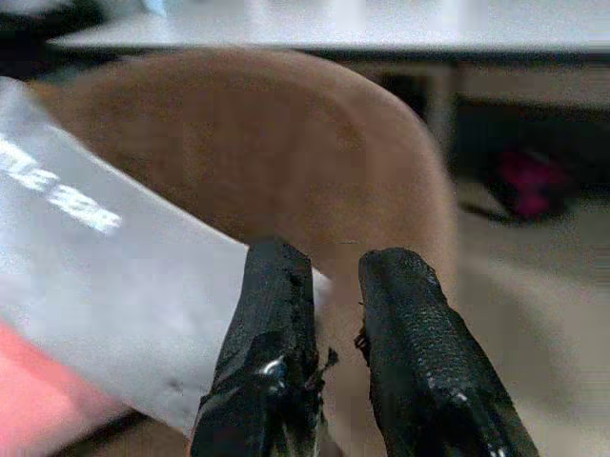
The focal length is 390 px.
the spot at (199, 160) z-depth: 60 cm
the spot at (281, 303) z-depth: 7 cm
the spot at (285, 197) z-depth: 55 cm
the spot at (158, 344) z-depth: 35 cm
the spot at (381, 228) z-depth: 40 cm
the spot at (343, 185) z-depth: 46 cm
